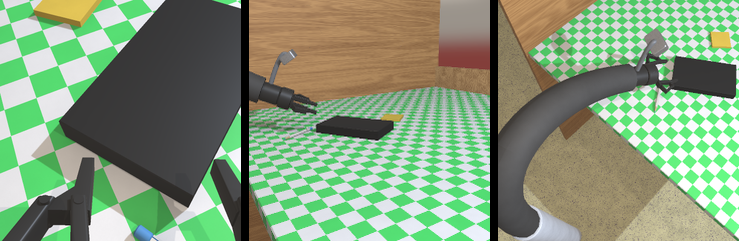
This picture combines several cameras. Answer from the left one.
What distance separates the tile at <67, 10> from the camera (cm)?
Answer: The camera is 33.2 cm from the tile at <67, 10>.
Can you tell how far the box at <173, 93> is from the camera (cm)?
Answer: Around 23.2 cm.
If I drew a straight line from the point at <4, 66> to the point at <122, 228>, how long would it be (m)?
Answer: 0.211 m
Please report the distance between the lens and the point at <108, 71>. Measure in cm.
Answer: Estimated at 25.1 cm.
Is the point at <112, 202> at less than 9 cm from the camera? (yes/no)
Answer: no
